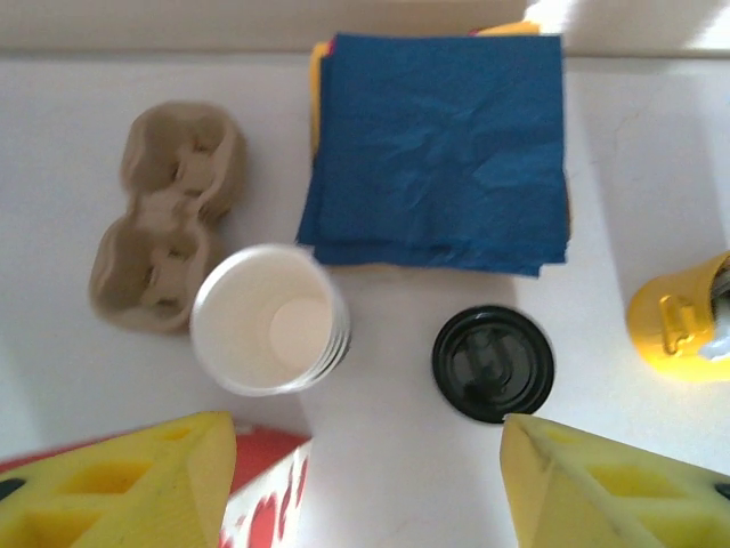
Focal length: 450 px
1. If the gripper was sweeping rightward in the camera view to line up with the yellow cup at (684, 314) and stopped now, which describes its error, overshot or stopped short?
Options: overshot | stopped short
stopped short
2. Turning the image 90 degrees clockwise, in which half would the yellow cup at (684, 314) land, bottom or top?
Options: top | bottom
bottom
3. Of the left or right border of the picture, which does the takeout coffee at (493, 363) sit nearer to?
Options: right | left
right
